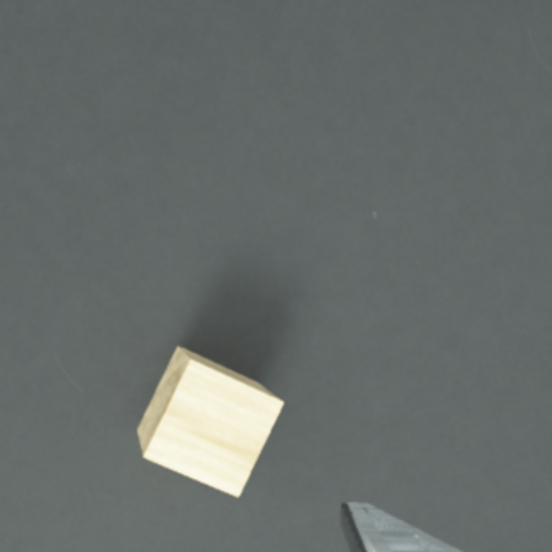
The fingertips would draw level with the block at [208, 421] after a forward move of 12 centimeters.
With respect to the fingers, point [29, 224] is located on the left.
In the tool frame, the up-or-down offset from the tool line to point [29, 224] is 5 centimeters up.
Relative to the end effector, point [464, 183] falls on the right.
The along-axis distance from the fingertips to point [29, 224] works out to 15 centimeters.
Aiming the end effector at point [464, 183] requires, in the camera image, a move up.
The axial distance from the jaws to point [464, 183] is 19 centimeters.
